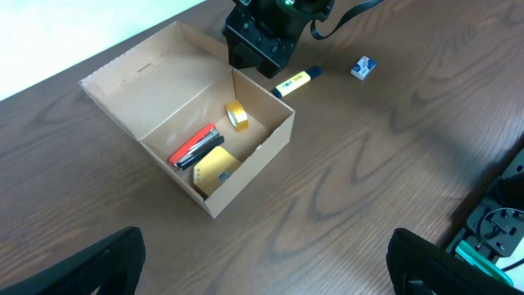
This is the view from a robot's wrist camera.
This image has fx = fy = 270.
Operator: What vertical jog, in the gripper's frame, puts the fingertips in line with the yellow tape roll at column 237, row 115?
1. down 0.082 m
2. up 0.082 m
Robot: 1
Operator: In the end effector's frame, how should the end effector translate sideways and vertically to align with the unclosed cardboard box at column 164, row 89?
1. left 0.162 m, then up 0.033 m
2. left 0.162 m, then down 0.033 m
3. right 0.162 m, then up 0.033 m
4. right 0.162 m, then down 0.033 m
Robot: 2
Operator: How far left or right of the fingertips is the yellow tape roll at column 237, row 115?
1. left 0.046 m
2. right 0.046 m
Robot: 1
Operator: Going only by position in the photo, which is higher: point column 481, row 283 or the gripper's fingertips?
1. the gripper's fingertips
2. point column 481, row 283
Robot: 1
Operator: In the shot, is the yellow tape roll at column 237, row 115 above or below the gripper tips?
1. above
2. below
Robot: 1
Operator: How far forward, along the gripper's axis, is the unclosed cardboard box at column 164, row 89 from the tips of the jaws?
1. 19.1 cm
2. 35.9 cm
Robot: 2
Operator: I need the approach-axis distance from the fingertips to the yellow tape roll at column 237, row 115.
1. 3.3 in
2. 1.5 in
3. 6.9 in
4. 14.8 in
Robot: 4
